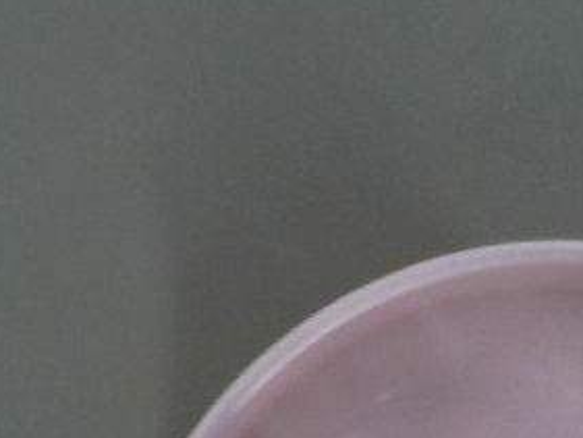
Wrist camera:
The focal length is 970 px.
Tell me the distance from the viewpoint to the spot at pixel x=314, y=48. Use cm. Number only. 19.4
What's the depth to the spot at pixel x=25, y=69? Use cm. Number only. 18.5
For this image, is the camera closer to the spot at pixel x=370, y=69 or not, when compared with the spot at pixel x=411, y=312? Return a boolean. False
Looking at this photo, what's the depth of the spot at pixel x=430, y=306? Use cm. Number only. 16.6
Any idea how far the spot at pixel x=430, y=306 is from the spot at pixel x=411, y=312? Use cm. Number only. 0.3
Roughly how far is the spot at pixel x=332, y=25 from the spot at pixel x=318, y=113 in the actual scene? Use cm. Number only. 1.8
